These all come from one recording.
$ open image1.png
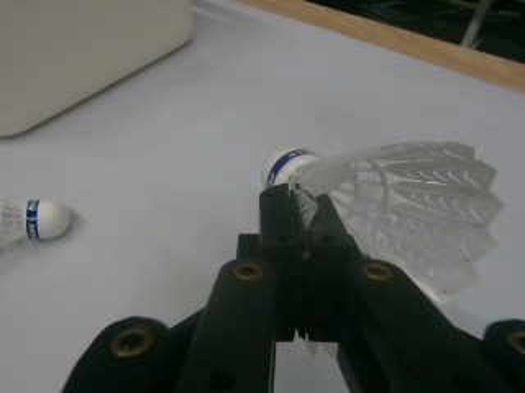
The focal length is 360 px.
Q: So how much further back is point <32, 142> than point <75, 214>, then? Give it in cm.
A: 4.5 centimetres.
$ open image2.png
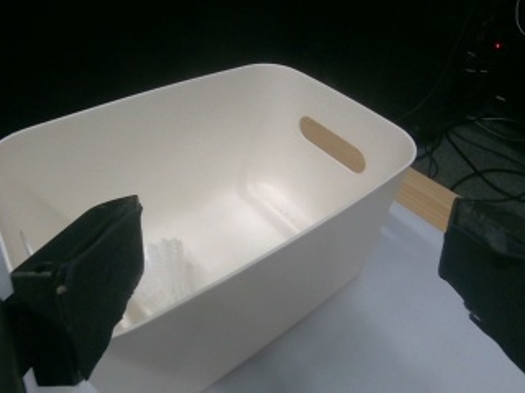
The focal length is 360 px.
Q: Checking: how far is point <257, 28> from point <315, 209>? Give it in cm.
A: 122.4 centimetres.
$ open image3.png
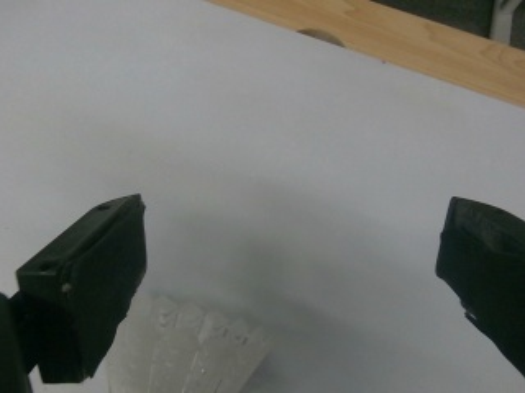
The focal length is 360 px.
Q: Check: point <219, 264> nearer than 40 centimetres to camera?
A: Yep.
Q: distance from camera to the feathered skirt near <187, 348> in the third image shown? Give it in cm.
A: 15.6 centimetres.
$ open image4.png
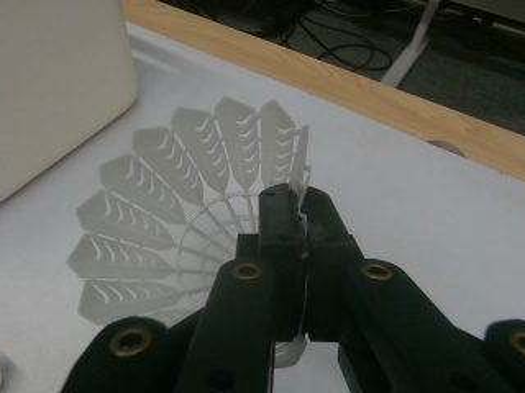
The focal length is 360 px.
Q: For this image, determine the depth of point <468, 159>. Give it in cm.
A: 34.9 centimetres.
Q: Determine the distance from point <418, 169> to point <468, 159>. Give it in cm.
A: 5.5 centimetres.
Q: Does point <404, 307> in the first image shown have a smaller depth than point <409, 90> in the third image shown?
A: Yep.
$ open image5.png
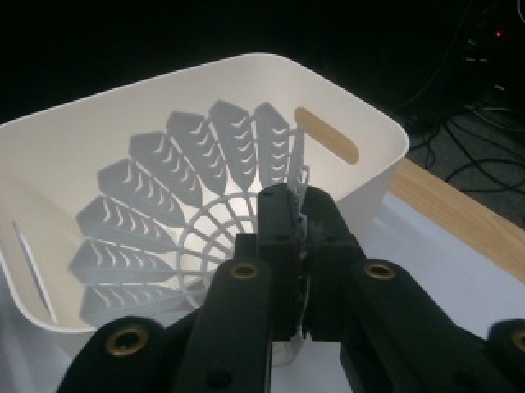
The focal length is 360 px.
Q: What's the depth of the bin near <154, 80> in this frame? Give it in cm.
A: 28.9 centimetres.
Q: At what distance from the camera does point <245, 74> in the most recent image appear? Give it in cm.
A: 34.1 centimetres.
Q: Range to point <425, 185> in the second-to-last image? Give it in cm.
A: 32.6 centimetres.
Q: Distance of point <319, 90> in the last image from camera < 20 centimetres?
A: Nope.
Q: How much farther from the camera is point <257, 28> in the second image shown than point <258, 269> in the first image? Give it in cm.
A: 131.9 centimetres.
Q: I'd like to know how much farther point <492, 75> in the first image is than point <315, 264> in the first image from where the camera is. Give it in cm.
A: 32.1 centimetres.
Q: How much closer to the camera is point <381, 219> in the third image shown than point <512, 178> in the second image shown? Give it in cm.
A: 126.1 centimetres.
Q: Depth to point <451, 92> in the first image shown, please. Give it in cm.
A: 34.6 centimetres.
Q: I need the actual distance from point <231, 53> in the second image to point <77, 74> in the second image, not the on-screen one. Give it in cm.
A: 57.6 centimetres.
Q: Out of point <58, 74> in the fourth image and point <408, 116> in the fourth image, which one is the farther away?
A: Point <408, 116> in the fourth image.
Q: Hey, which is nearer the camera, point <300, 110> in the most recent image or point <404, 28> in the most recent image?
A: Point <300, 110> in the most recent image.
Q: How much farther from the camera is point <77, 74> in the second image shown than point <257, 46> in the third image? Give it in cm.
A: 85.8 centimetres.
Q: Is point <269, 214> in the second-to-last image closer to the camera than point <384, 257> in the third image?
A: Yep.
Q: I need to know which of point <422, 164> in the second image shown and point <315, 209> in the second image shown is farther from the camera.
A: Point <422, 164> in the second image shown.
